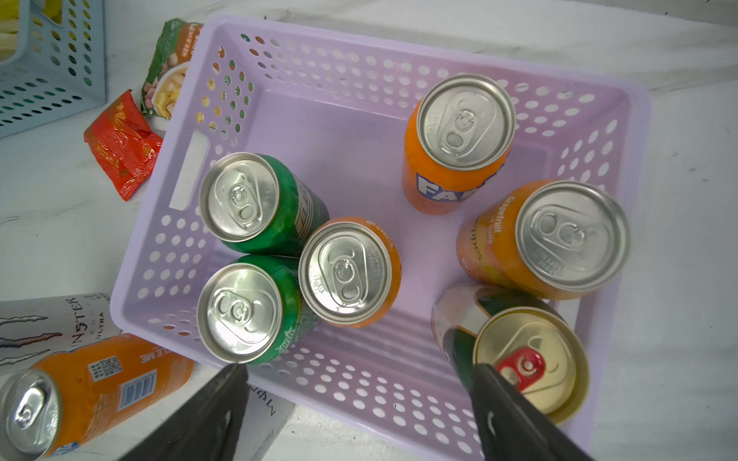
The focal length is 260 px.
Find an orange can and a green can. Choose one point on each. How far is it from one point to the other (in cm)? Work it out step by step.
Orange can: pixel (459, 131), depth ≈ 15.1 cm
Green can: pixel (262, 212), depth ≈ 16.3 cm
Difference across the image ≈ 12.7 cm
Depth difference = 16.3 - 15.1 = 1.2 cm
Total distance = √(difference across the image² + depth difference²) = √(12.7² + 1.2²) = 12.8 cm
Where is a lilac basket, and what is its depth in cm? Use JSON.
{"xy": [303, 95], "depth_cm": 29.0}
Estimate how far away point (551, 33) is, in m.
0.268
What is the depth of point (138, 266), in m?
0.207
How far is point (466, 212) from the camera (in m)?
0.253
